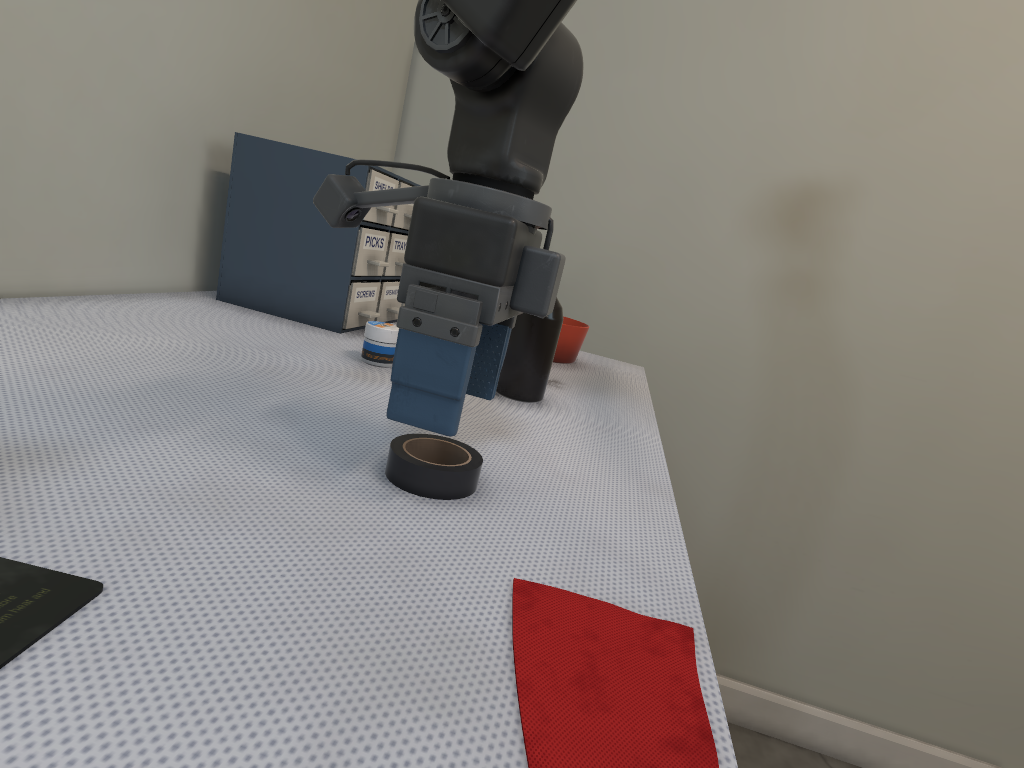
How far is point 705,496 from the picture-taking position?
4.031 ft

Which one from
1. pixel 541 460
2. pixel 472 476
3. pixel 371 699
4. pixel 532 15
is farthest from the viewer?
pixel 541 460

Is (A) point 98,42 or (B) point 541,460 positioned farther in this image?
(A) point 98,42

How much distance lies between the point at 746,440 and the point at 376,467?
1019 millimetres

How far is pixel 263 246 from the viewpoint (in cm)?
70.0

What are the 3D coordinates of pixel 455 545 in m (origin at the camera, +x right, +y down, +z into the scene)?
(-0.028, 0.081, 0.285)

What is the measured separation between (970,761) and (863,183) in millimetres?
1235

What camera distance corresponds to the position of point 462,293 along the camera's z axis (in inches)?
12.13

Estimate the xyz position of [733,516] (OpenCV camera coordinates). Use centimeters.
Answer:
(47.7, 28.5, 122.5)

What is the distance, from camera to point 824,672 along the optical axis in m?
1.25

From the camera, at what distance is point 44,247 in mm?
543

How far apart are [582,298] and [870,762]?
120.2cm

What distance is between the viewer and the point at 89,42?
0.53 metres

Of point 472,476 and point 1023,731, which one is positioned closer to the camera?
point 472,476

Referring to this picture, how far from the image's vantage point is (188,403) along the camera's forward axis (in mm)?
381

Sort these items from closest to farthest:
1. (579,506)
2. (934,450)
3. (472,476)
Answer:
(472,476)
(579,506)
(934,450)

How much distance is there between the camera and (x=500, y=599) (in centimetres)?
25.0

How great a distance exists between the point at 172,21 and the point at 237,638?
690 mm

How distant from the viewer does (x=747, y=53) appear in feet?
3.48

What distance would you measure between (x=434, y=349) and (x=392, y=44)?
3.391 feet

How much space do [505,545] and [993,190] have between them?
4.001ft

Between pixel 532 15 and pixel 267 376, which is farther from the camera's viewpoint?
pixel 267 376

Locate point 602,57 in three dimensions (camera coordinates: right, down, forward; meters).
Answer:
(0.176, -0.636, 1.109)
